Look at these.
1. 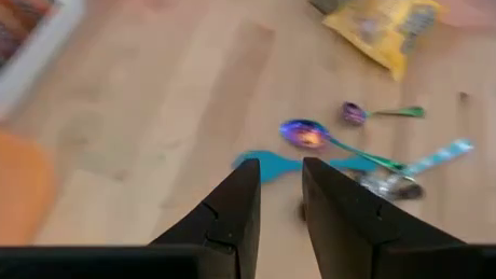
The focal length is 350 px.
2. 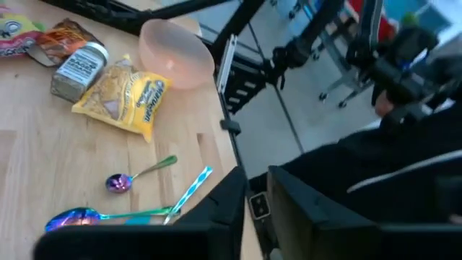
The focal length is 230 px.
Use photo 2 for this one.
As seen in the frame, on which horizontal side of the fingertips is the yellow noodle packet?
left
